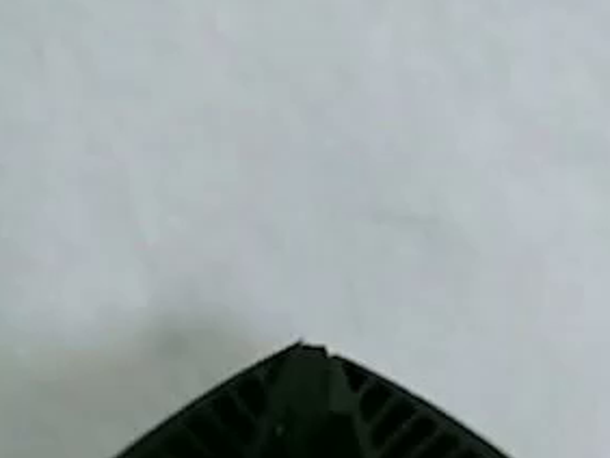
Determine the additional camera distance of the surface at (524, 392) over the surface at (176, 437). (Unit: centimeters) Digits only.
2.6

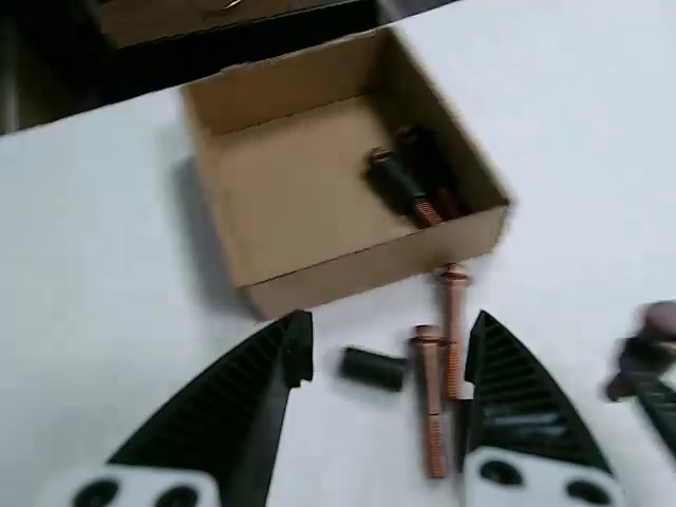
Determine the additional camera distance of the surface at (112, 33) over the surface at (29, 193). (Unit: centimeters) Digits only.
76.4

